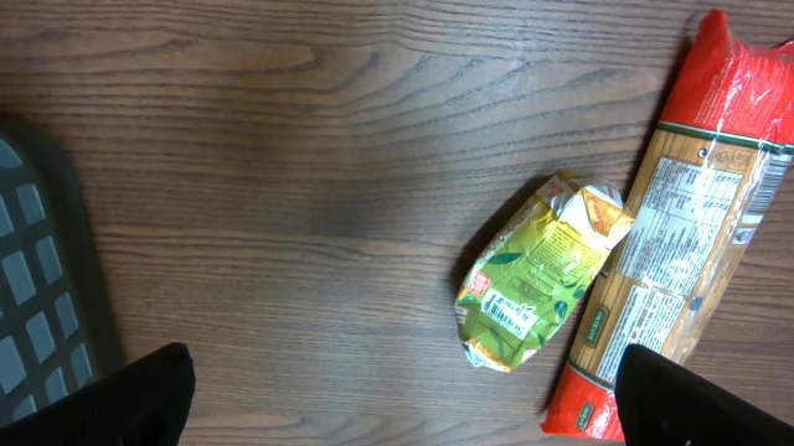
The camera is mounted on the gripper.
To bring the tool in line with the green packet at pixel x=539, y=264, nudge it right.
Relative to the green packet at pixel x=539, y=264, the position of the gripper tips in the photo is lower.
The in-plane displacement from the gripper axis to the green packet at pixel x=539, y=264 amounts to 85 millimeters right and 57 millimeters down.
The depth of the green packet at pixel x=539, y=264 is 244 millimeters.
